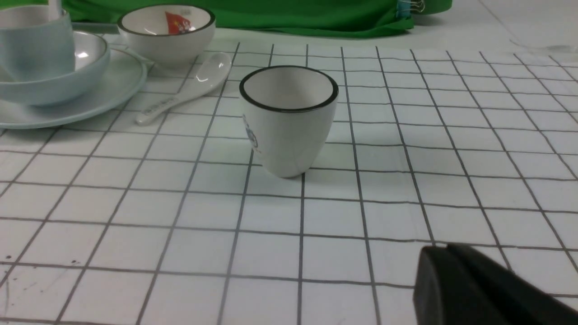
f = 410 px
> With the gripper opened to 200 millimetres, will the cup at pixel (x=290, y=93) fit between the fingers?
yep
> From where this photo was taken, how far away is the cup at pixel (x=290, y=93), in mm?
349 millimetres
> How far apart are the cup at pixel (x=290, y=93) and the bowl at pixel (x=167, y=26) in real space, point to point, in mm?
265 millimetres
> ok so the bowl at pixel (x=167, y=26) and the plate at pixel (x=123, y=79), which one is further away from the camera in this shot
the bowl
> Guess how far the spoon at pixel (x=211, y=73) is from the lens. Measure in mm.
463 millimetres
